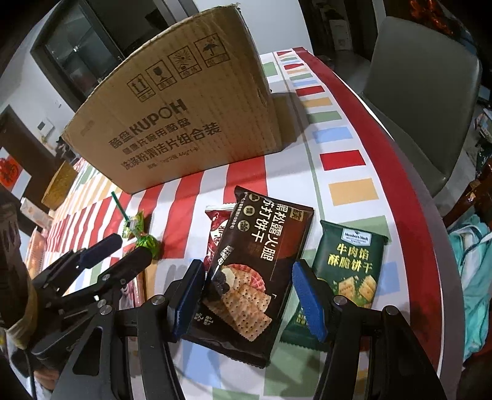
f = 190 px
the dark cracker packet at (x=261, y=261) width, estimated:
54 millimetres
